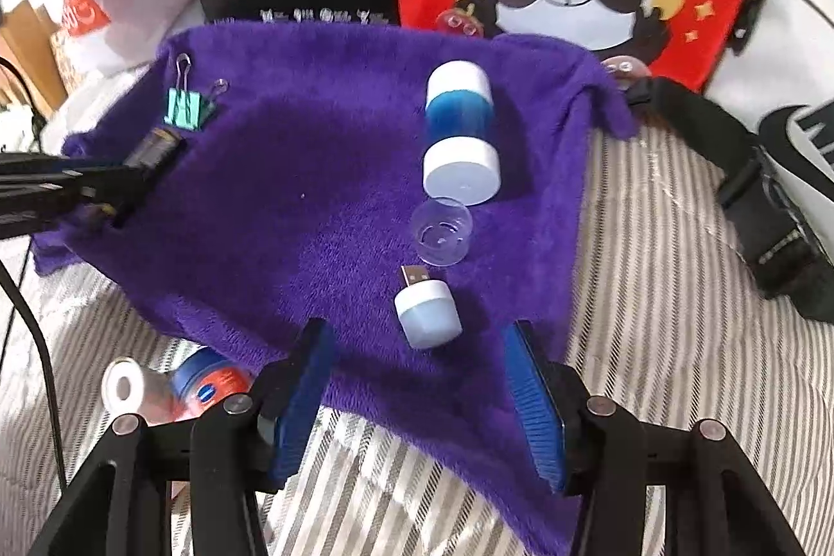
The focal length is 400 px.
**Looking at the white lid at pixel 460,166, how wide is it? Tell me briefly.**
3.4 centimeters or so.

